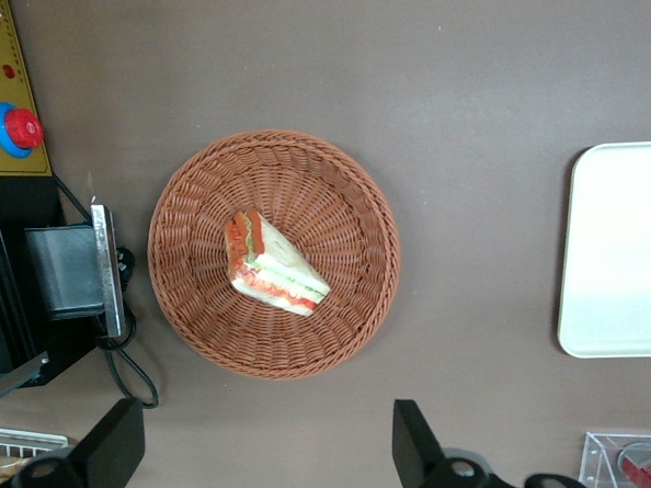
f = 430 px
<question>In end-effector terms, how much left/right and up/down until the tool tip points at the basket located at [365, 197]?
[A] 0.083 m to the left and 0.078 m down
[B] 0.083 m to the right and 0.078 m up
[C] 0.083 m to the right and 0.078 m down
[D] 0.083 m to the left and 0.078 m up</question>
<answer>B</answer>
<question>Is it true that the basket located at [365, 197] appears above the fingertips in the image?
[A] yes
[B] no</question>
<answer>A</answer>
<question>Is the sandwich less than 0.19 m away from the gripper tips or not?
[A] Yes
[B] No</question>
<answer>B</answer>
